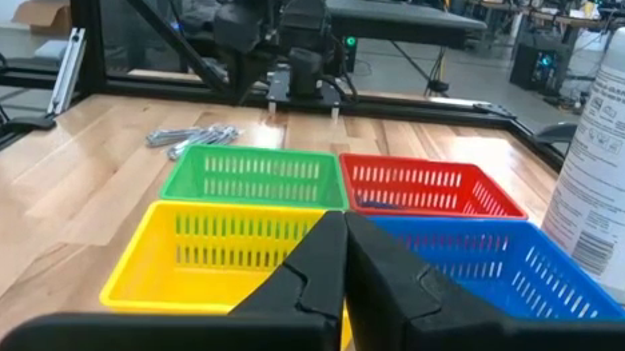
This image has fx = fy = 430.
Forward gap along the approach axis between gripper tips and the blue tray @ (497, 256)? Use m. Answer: 0.210 metres
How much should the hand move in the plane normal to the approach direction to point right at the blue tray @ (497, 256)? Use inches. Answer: 5.7 inches to the right and 5.9 inches down
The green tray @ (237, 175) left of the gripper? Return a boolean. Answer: true
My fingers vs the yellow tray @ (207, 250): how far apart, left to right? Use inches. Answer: 3.6 inches to the left
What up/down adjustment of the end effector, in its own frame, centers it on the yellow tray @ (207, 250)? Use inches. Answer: 5.3 inches down
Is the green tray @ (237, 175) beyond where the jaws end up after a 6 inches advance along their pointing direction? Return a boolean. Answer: true
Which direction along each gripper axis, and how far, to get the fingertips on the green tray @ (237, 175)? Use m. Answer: 0.085 metres to the left, 0.121 metres down and 0.312 metres forward
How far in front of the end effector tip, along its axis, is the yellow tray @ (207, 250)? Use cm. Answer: 19.8 centimetres
